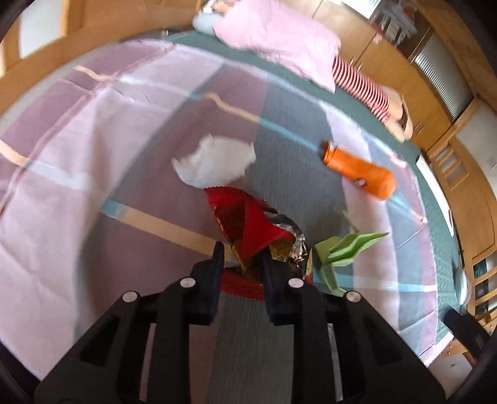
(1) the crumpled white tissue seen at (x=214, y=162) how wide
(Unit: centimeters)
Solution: roughly 6.5 cm
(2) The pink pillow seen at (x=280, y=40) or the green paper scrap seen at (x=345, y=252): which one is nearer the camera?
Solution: the green paper scrap
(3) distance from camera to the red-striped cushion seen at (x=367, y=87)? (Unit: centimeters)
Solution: roughly 65.9 cm
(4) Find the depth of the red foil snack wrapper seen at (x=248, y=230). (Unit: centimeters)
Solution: roughly 10.2 cm
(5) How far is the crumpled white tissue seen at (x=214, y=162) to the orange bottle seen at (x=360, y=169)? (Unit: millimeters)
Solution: roughly 236 mm
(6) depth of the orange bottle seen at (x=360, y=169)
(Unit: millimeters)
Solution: roughly 259 mm
